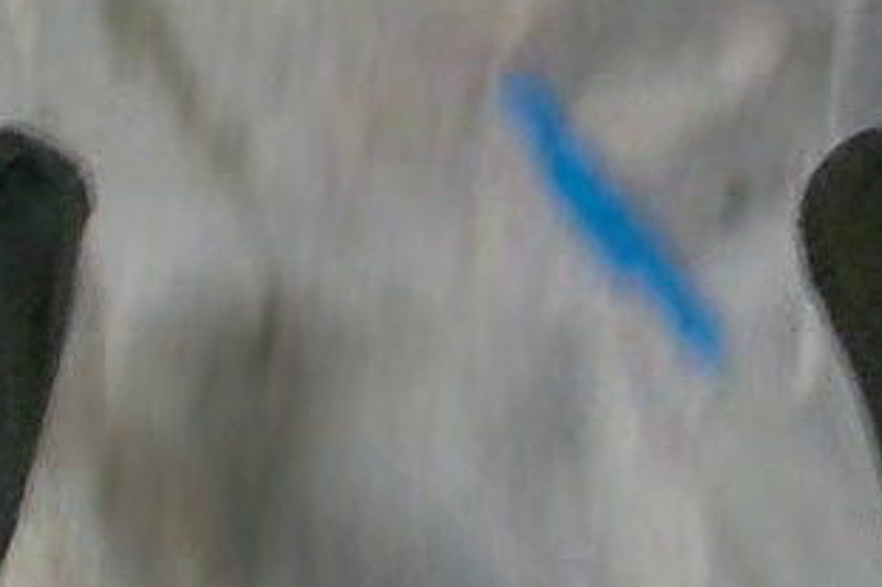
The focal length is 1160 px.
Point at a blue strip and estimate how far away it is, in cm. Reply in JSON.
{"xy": [611, 219], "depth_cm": 77.2}
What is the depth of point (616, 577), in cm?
70.1
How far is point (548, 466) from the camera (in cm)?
71.3
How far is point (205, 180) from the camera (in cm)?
74.6
